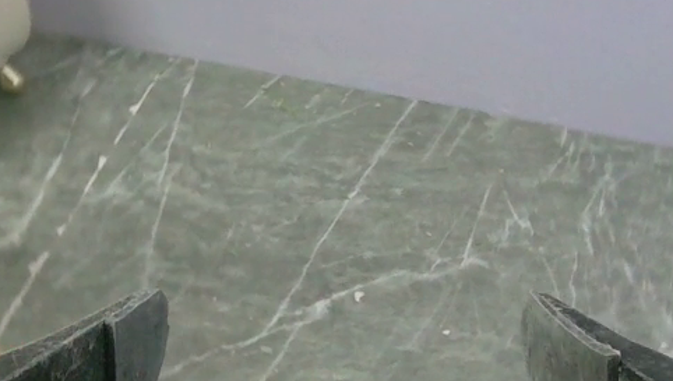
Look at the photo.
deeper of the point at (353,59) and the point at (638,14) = point at (353,59)
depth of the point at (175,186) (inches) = 22
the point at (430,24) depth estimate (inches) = 23
